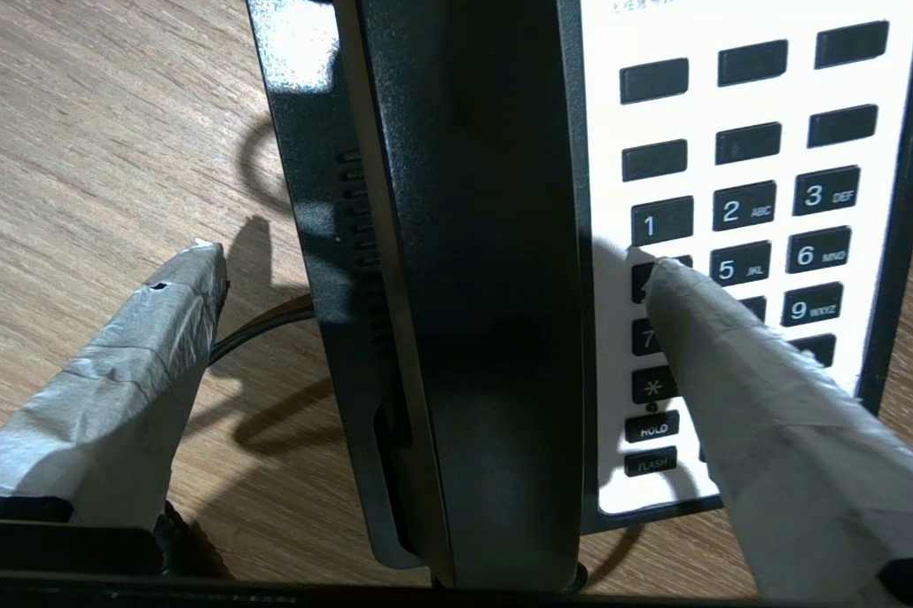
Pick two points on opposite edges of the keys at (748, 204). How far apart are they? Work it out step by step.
Physical size: about 1.5 cm
Opposite edges: (713, 211), (775, 200)
Size in the image = sqrt((775 - 713)^2 + (211 - 200)^2) = 63 px
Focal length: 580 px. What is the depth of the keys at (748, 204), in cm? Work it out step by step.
Depth = focal length * physical size / size in the image = 580 * 1.5 / 63 = 13.8 cm
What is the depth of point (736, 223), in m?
0.136
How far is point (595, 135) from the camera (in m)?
0.128
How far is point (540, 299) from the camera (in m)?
0.118
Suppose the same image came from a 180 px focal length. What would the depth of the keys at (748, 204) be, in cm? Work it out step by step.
Depth = focal length * physical size / size in the image = 180 * 1.5 / 63 = 4.3 cm
